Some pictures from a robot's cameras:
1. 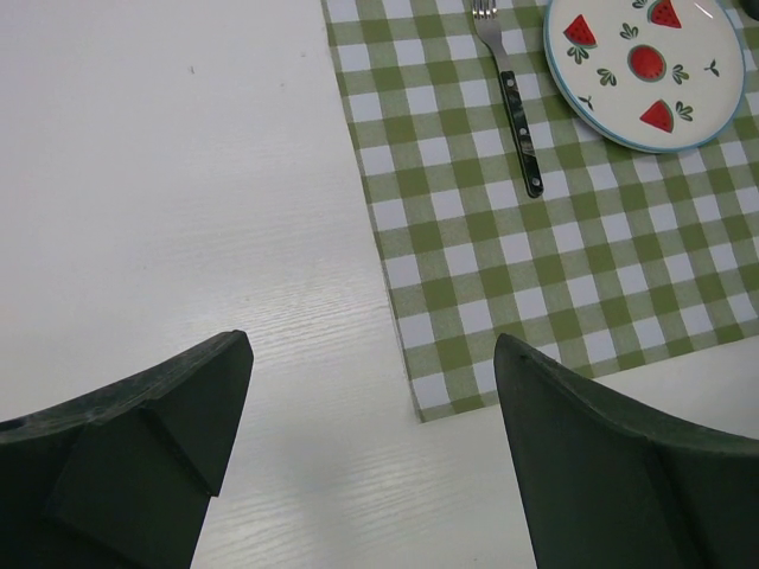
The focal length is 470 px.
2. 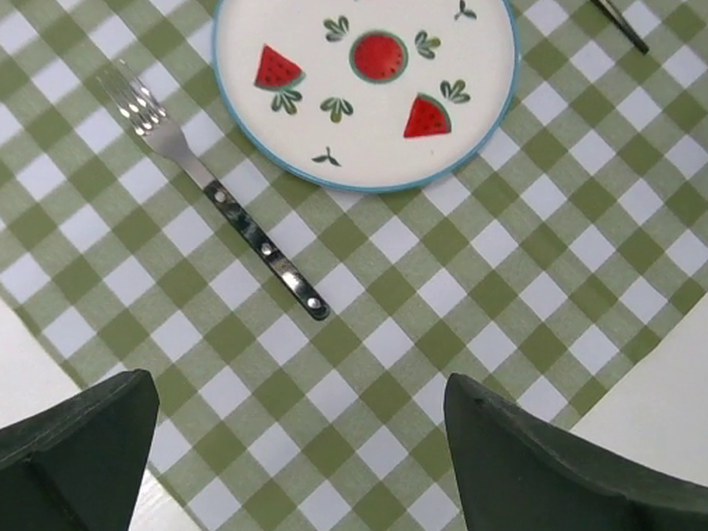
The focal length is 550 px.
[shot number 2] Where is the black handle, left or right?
Left
